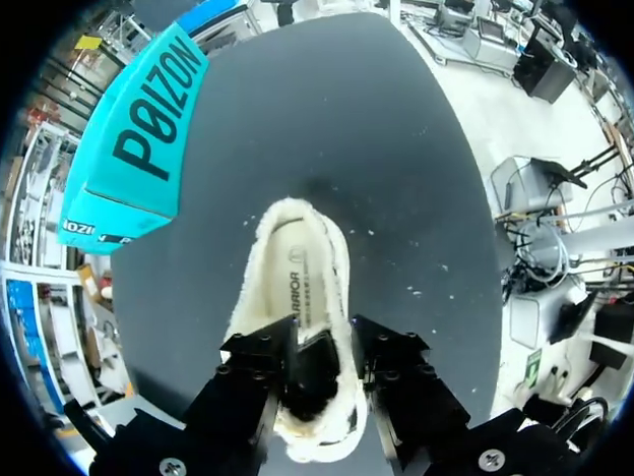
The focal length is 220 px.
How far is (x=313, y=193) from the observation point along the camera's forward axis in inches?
8.55

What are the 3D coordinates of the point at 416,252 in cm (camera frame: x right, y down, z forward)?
(9.3, 1.4, 18.7)

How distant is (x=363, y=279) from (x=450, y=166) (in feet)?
0.501

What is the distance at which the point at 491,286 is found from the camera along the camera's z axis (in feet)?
0.535

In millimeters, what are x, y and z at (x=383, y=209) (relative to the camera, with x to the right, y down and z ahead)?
(64, -28, 200)

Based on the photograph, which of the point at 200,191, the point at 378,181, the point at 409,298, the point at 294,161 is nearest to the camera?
the point at 409,298

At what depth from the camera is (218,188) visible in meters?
0.248

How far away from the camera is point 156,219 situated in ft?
0.779

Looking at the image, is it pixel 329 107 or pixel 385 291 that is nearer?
pixel 385 291

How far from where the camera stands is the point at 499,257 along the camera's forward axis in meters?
0.165

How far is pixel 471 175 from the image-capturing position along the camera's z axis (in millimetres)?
182

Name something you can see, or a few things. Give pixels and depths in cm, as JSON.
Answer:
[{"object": "insole", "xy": [297, 281], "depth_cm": 16.3}]

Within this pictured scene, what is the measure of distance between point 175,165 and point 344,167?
0.247 meters

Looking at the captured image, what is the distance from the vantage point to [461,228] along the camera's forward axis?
0.179 meters

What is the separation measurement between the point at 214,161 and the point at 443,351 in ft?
1.165

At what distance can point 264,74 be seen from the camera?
0.267 meters

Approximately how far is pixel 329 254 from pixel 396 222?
0.087 metres

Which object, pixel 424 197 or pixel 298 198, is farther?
pixel 298 198
